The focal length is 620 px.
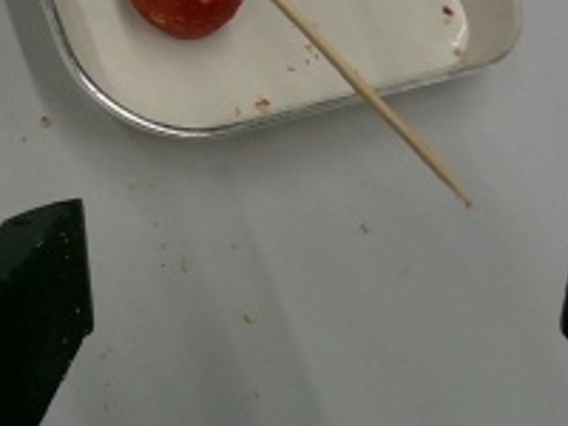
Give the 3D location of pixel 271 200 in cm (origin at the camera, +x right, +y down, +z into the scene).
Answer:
(-0.4, -0.4, 16.7)

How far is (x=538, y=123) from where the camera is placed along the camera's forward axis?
0.218m

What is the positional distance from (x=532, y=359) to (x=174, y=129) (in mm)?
126

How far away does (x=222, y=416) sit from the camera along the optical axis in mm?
145

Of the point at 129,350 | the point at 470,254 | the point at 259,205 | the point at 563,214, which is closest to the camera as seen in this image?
the point at 129,350

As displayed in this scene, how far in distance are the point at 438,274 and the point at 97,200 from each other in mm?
99

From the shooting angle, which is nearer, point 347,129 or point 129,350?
point 129,350

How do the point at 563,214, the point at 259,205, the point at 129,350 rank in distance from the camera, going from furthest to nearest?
the point at 563,214 > the point at 259,205 > the point at 129,350

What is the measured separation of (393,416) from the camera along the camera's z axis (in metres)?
0.163

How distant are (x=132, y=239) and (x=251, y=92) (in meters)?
0.053

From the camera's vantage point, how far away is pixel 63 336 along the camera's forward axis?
0.288 feet

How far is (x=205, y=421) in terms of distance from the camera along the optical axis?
0.470ft

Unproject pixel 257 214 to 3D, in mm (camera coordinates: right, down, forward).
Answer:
(-7, 0, 164)

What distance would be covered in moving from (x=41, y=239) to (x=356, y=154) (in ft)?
0.384

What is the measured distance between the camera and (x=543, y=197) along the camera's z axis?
20.8 centimetres

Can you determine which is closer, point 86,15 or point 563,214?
point 86,15

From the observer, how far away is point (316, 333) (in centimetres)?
16.1

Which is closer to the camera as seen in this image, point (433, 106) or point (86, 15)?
point (86, 15)

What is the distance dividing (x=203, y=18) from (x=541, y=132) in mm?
129

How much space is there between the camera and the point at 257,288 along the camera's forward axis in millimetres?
158

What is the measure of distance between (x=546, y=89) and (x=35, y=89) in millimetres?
175

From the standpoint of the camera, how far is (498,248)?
0.636 feet

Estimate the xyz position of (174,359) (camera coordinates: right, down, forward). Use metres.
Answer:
(-0.026, 0.034, 0.144)
